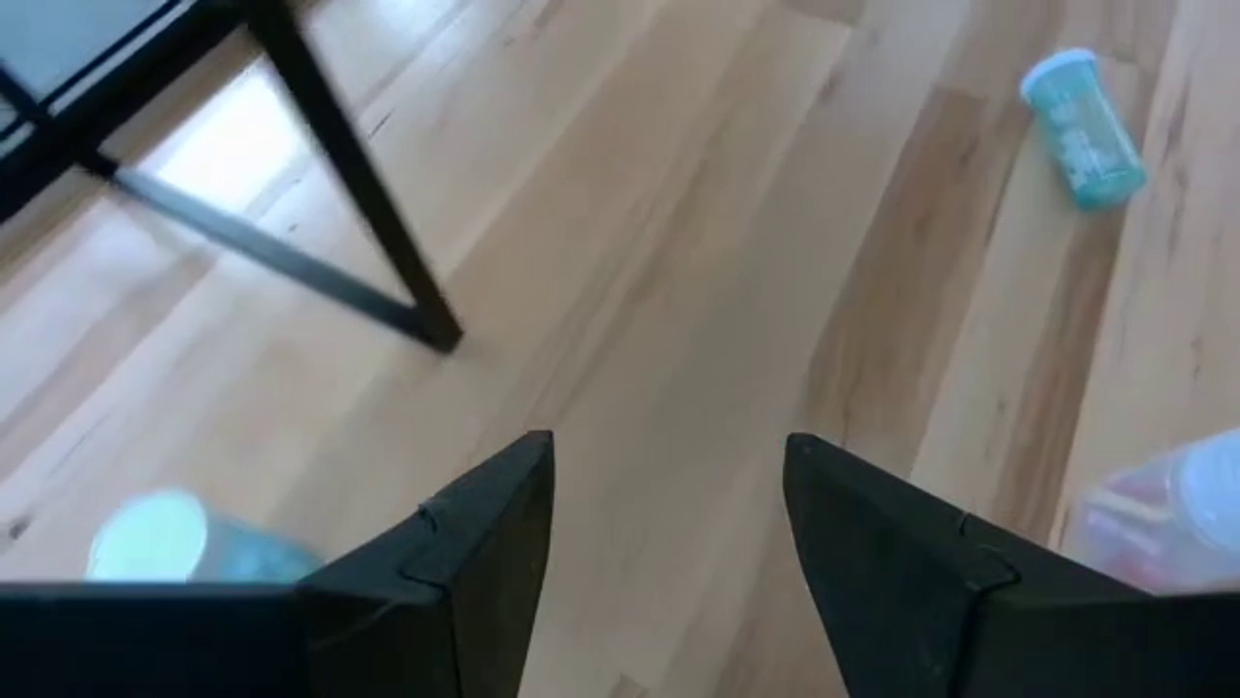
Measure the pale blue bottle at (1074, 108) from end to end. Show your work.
True size ≈ 6.7 cm
Edges: (1049, 57), (1122, 202)
Apparent size = √((1122 - 1049)² + (202 - 57)²) = 162 px
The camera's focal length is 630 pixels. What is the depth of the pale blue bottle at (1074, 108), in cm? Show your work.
Distance = focal length · true size / apparent size = 630 · 6.7 / 162 = 26.1 cm
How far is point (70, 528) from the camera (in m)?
0.205
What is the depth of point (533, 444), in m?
0.098
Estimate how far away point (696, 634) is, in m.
0.187
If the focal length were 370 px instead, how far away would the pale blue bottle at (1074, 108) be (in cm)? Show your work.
Distance = focal length · true size / apparent size = 370 · 6.7 / 162 = 15.3 cm
